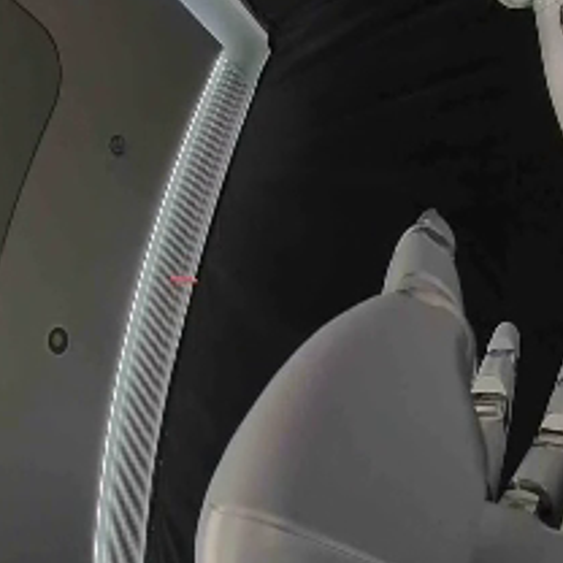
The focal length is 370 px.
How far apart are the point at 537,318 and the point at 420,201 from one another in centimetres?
34.9

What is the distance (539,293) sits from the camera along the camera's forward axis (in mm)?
502

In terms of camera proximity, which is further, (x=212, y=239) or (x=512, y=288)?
(x=212, y=239)

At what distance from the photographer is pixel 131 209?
1510 mm

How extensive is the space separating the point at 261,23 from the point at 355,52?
0.808 m

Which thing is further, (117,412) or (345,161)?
(117,412)

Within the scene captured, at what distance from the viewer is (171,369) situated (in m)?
1.466

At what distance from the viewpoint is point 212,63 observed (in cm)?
170.8

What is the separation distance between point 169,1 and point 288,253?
1.259 metres

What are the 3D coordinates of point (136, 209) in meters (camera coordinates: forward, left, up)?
(1.520, 0.606, 0.226)

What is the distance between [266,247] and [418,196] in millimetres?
543

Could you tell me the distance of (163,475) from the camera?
53.30 inches

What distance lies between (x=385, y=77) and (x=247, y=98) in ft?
2.891

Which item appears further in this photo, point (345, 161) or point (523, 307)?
point (345, 161)

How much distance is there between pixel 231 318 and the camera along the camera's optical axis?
1232 millimetres

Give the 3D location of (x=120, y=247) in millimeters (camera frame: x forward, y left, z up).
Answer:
(1477, 654, 104)

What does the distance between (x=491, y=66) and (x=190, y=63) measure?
4.518 feet

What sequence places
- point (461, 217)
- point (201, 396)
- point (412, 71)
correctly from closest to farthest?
point (461, 217) → point (412, 71) → point (201, 396)

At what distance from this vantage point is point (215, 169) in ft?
5.333

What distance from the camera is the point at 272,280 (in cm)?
111.5

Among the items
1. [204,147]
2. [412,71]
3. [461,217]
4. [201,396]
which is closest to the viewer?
[461,217]

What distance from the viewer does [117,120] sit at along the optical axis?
149.2 centimetres

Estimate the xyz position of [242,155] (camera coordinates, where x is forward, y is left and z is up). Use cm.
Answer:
(155.1, 17.7, 41.3)
